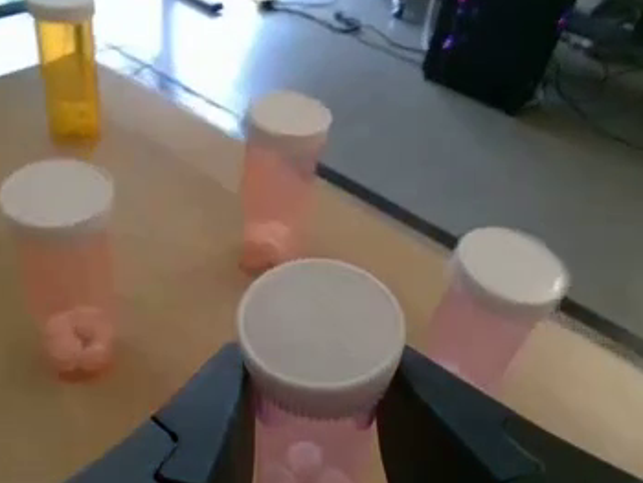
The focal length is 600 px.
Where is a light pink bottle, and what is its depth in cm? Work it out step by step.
Location: (511, 280)
Endpoints: (450, 275), (529, 330)
Span in the image = sqrt((529 - 450)**2 + (330 - 275)**2) = 96 px
True span ~ 2.3 cm
Distance from the camera = focal length * true span / span in the image = 600 * 2.3 / 96 = 14.4 cm
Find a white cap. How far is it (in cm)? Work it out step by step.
Location: (318, 316)
Endpoints: (239, 338), (405, 338)
Span in the image = 405 - 239 = 166 px
True span ~ 2.5 cm
Distance from the camera = focal length * true span / span in the image = 600 * 2.5 / 166 = 9.0 cm
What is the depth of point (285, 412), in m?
0.091
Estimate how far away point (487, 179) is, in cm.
208.9
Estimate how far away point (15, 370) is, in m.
0.176
